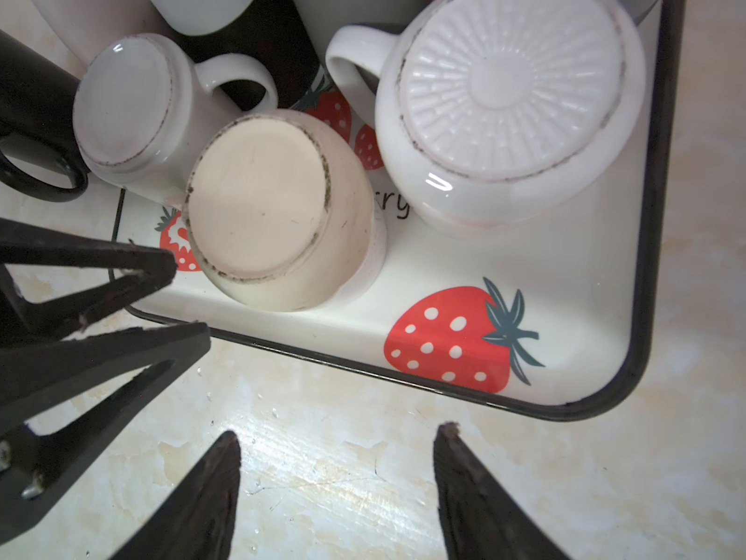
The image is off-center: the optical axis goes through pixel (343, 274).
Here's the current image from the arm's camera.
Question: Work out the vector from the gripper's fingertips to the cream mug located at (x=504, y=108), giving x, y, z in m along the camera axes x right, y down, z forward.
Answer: 0.061, -0.103, 0.017

